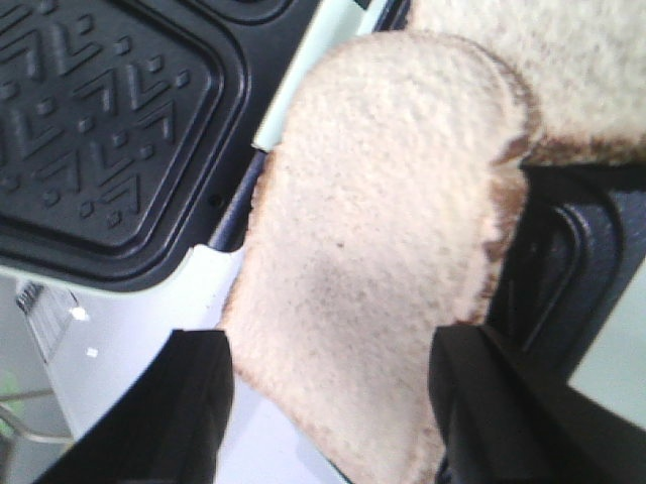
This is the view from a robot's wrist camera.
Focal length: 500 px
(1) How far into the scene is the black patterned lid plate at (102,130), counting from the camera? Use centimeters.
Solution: about 19.8 centimeters
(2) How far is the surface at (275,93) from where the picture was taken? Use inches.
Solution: about 8.9 inches
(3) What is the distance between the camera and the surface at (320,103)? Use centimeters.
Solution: about 17.9 centimeters
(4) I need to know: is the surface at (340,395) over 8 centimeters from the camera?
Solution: yep
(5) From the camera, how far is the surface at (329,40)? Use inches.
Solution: about 8.8 inches
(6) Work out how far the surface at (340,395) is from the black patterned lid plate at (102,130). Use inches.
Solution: about 5.4 inches
